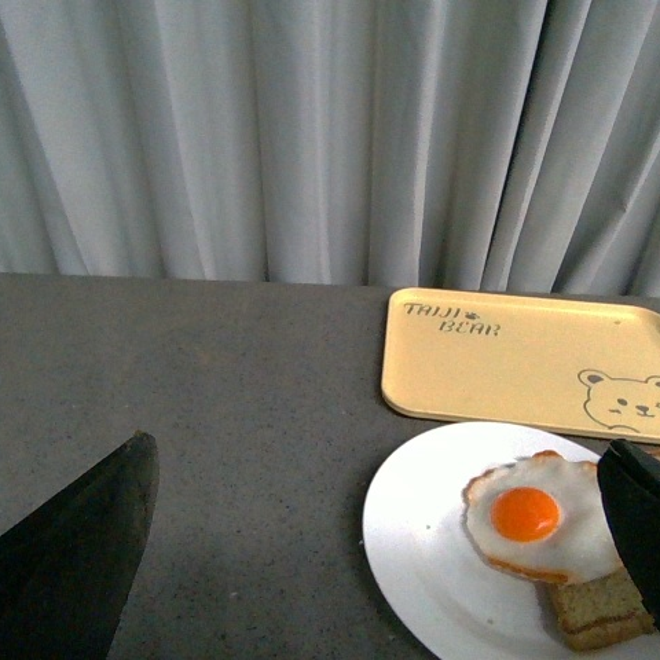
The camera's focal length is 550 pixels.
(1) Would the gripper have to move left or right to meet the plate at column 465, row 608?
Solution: right
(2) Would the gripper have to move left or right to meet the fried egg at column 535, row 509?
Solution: right
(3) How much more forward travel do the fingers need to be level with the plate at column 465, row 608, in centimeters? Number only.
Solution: 12.7
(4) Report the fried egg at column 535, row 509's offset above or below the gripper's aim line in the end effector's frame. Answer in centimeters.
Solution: 20.1 down
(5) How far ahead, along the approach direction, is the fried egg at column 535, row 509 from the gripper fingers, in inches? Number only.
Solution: 6.7
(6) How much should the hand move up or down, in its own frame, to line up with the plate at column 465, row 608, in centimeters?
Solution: 23.8 down
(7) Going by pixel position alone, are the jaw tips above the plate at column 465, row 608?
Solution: yes
